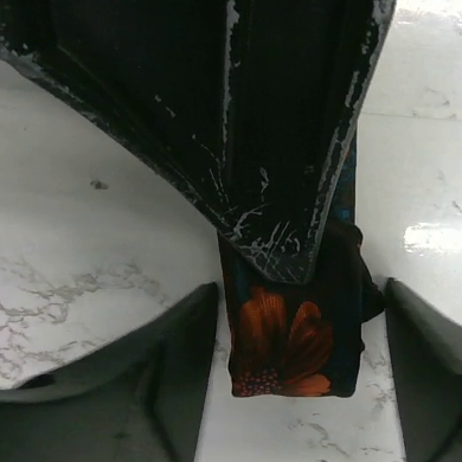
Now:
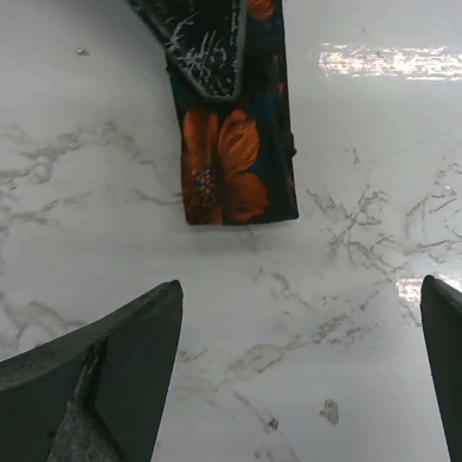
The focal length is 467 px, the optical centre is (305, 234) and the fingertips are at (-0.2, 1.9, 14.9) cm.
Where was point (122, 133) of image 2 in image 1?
[147, 276]
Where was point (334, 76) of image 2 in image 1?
[398, 225]
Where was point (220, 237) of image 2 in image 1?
[262, 398]
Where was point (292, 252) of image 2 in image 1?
[334, 406]
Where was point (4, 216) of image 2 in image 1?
[16, 354]
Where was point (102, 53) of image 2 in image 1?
[123, 188]
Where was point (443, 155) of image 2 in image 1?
out of view
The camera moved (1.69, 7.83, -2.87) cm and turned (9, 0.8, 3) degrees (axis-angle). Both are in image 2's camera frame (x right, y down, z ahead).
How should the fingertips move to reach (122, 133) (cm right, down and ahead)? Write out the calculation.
Same point in image 1: (147, 276)
Lens distortion: small
Without the rotation = (147, 276) rotated by (-9, -0.8, -3) degrees = (140, 361)
Shift in y = 361 - 133 = 228 px
Pixels from centre = 361 - 234 = 127 px
Depth = (focal length * move down - pixels from centre * move ahead) / shift = (467 * 7.83 - 127 * (-2.87)) / 228 = (3656.61 - (-364.49)) / 228 = 4021.1 / 228 = 17.6 cm
Right of the camera = (x - centre x) * depth / focal length = (122 - 305) * 17.6 / 467 = -6.9 cm
Down from the camera = (y - centre y) * depth / focal length = (133 - 234) * 17.6 / 467 = -3.8 cm
Offset = (right, down, depth) - fingertips = (-6.9, -3.8, 17.6) - (-0.2, 1.9, 14.9) = (-6.7, -5.7, 2.7) cm
Would closing now pinch that exact spot? no
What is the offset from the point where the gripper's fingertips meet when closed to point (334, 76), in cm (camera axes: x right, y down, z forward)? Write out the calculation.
Same point in image 1: (398, 225)
Lens distortion: small
Without the rotation = (398, 225) rotated by (-9, -0.8, -3) degrees = (393, 294)
Shift in y = 294 - 76 = 218 px
Pixels from centre = 294 - 234 = 60 px
Depth = (focal length * move down - pixels from centre * move ahead) / shift = (467 * 7.83 - 60 * (-2.87)) / 218 = (3656.61 - (-172.2)) / 218 = 3828.81 / 218 = 17.6 cm
Right of the camera = (x - centre x) * depth / focal length = (334 - 305) * 17.6 / 467 = 1.1 cm
Down from the camera = (y - centre y) * depth / focal length = (76 - 234) * 17.6 / 467 = -6.0 cm
Offset = (right, down, depth) - fingertips = (1.1, -6.0, 17.6) - (-0.2, 1.9, 14.9) = (1.3, -7.9, 2.7) cm
Would closing now pinch that exact spot? no
